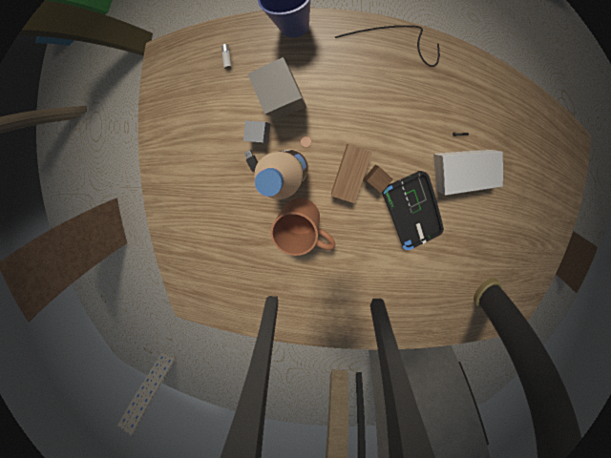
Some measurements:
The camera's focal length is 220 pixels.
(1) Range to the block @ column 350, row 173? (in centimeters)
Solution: 32.8
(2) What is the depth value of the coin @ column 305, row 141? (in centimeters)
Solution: 34.2
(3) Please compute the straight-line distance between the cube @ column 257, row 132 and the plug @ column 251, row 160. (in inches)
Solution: 2.3
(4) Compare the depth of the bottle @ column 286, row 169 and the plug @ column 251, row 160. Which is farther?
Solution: plug
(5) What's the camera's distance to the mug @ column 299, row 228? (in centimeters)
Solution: 40.3
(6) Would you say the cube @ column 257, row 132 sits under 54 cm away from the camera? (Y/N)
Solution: Y
